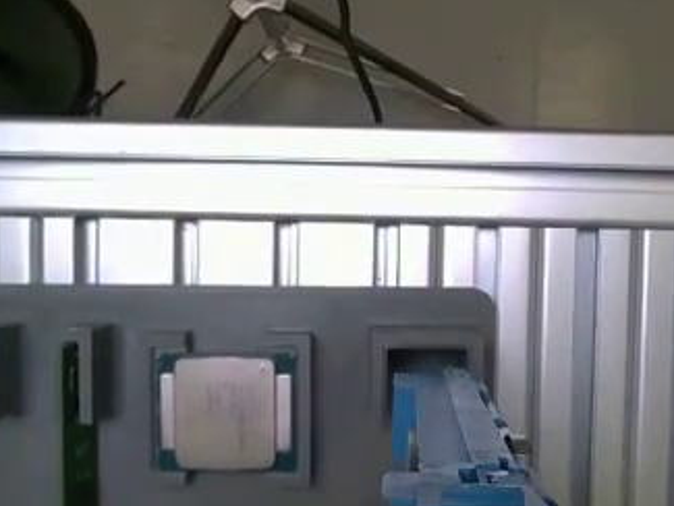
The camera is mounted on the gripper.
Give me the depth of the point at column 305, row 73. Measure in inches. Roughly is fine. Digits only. 44
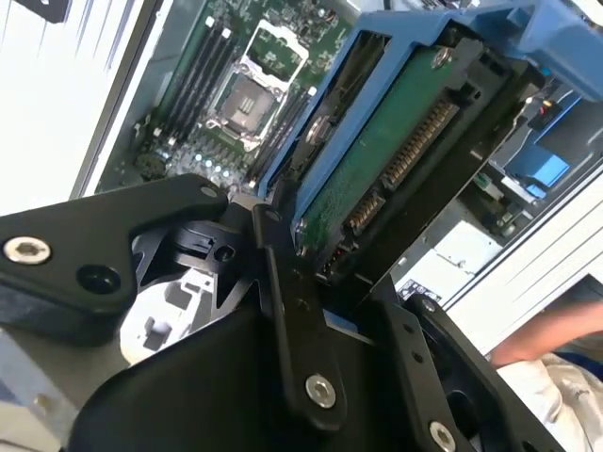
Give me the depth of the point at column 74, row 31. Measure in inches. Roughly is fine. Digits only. 18
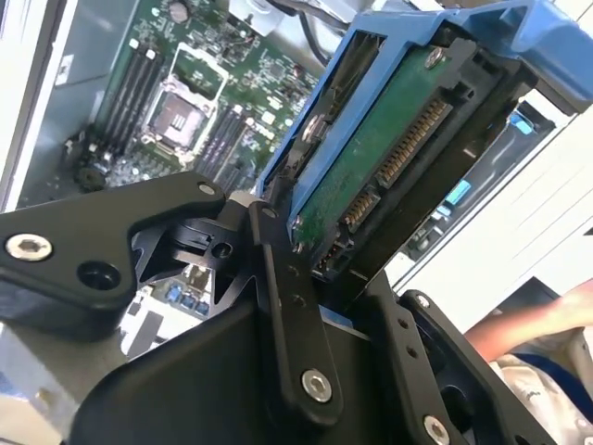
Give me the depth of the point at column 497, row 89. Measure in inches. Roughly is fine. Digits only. 3
